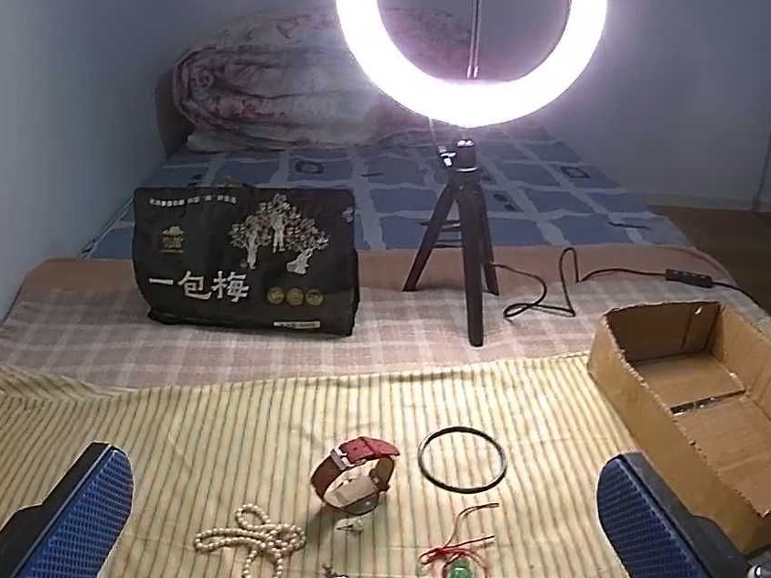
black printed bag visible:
Yes.
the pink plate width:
Not in view.
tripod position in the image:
(473, 226)
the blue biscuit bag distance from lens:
Not in the image.
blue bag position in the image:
Not found.
